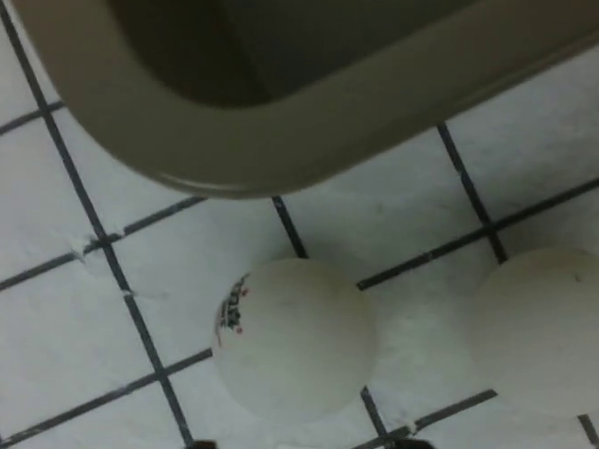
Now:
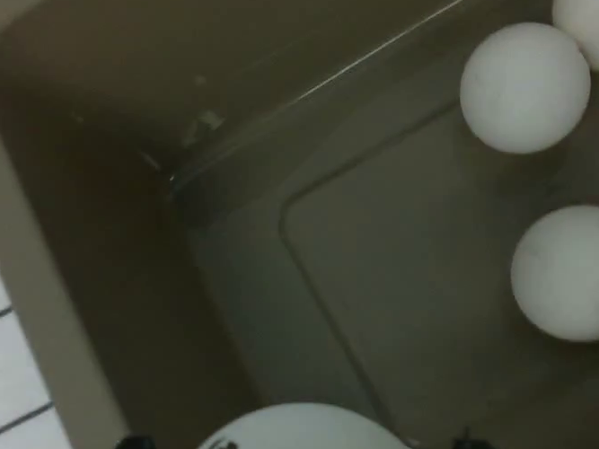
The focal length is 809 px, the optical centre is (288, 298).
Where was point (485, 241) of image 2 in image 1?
out of view
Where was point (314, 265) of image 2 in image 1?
out of view
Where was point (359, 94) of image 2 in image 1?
out of view
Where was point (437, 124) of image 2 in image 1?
out of view
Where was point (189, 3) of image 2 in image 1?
out of view
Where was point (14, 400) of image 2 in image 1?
out of view
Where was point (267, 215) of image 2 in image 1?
out of view
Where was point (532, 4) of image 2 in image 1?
out of view
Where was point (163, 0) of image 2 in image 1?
out of view
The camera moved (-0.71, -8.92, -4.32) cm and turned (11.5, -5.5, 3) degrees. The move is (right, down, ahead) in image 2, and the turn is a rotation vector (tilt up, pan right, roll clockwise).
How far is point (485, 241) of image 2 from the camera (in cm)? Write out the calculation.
Match in image 1: out of view, so can't triangulate
Estimated depth ≈ 27.6 cm
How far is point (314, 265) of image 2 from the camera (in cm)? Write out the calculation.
Match in image 1: out of view, so can't triangulate
Estimated depth ≈ 28.1 cm
